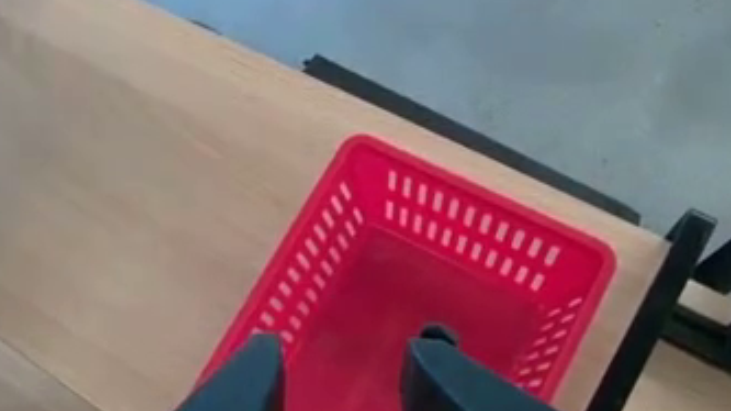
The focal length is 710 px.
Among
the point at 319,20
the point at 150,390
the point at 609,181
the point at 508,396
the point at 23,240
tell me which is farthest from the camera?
the point at 319,20

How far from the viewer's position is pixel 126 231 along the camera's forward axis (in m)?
0.349

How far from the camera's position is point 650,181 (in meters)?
1.413

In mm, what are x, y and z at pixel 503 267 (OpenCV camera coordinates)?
(58, 27, 314)

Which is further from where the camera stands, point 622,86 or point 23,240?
point 622,86

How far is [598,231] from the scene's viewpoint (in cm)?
31.3

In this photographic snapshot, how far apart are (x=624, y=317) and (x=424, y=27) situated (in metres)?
1.351

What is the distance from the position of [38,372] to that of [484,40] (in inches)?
49.83

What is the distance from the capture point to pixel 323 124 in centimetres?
36.6

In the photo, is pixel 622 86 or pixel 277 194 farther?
pixel 622 86

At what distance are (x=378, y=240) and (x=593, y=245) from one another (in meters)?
0.098

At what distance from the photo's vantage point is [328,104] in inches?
14.57

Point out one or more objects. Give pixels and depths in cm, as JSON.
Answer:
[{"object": "red basket", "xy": [358, 365], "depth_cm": 31.5}]

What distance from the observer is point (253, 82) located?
0.377 m

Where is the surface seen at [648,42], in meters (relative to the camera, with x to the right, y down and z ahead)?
(0.561, -0.324, 1.521)

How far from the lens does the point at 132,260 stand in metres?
0.343

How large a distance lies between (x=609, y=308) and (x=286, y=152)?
0.545ft

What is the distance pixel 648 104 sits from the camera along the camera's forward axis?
1.472 m
